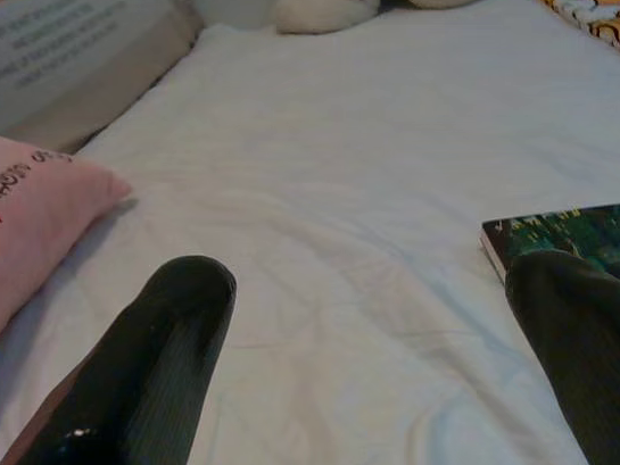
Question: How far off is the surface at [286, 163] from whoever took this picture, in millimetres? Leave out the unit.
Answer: 566

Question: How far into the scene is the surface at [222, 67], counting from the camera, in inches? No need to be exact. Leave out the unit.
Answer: 37

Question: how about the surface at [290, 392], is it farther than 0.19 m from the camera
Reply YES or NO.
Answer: YES

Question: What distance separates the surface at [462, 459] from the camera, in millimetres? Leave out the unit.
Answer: 247

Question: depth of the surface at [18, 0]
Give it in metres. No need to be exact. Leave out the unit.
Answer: 0.69

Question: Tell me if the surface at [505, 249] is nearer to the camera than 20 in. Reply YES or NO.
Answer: YES

